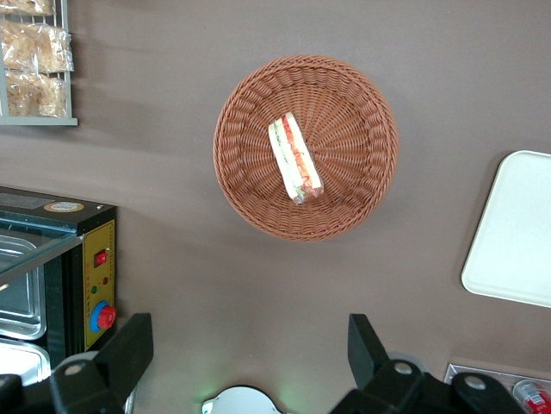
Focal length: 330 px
1. how wide the round reddish-brown wicker basket is? Roughly is fine.
I'd say 29cm.
2. is the sandwich over 10cm wide
Write 1 for yes and 0 for no.
0
3. What depth does the camera see the cream rectangular tray at? Roughly is fine.
I'd say 59cm.
4. Which of the sandwich and the round reddish-brown wicker basket is the camera farther from?
The more distant is the round reddish-brown wicker basket.
